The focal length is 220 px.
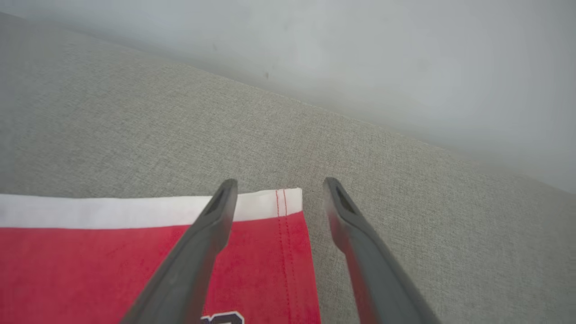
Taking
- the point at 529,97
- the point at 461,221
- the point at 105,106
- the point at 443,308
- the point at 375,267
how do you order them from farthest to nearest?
1. the point at 529,97
2. the point at 105,106
3. the point at 461,221
4. the point at 443,308
5. the point at 375,267

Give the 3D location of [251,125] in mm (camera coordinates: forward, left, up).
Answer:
(209, 35, 50)

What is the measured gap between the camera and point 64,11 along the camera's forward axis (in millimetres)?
372

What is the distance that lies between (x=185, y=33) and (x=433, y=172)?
15.71 inches

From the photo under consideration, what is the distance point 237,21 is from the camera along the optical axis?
0.981 ft

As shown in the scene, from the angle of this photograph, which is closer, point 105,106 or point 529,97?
point 105,106

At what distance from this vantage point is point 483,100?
0.898 feet

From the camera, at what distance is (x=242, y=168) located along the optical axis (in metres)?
0.18

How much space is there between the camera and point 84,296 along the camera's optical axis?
128mm

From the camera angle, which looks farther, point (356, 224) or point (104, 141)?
point (104, 141)

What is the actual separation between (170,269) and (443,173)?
0.747 ft

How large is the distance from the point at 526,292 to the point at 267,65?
0.39 metres

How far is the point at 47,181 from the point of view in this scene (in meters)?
0.16

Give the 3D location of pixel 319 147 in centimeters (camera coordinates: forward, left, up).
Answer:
(20.2, -2.9, 2.8)

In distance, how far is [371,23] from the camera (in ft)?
0.82

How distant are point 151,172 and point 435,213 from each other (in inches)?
9.12

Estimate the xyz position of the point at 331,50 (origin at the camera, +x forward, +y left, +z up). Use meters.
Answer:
(0.290, -0.059, 0.171)

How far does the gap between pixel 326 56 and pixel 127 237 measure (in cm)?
30.7

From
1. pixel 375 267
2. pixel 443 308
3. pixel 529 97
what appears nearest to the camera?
pixel 375 267

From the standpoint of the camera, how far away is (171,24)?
1.098 ft

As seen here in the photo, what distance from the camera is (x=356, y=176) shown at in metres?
0.19

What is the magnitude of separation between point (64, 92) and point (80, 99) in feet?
0.08
